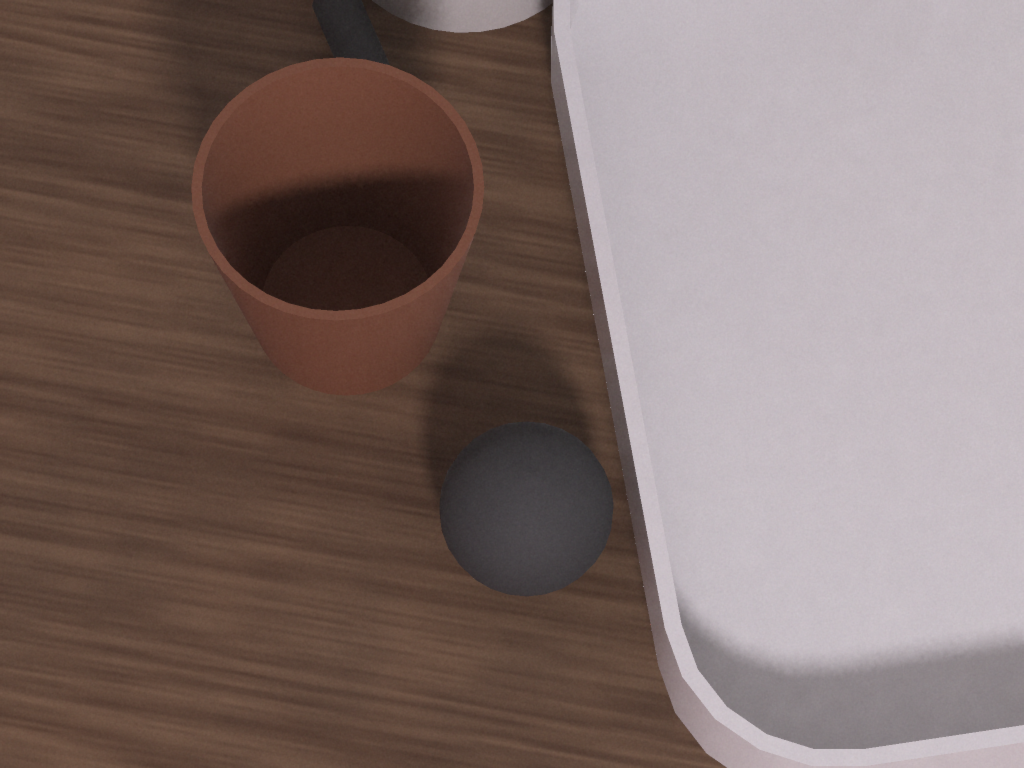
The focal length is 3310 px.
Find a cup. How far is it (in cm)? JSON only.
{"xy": [340, 217], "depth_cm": 104.6}
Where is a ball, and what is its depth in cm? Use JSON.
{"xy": [526, 508], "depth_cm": 96.5}
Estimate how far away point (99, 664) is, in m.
0.997
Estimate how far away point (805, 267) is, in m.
1.048
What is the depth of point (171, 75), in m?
1.075
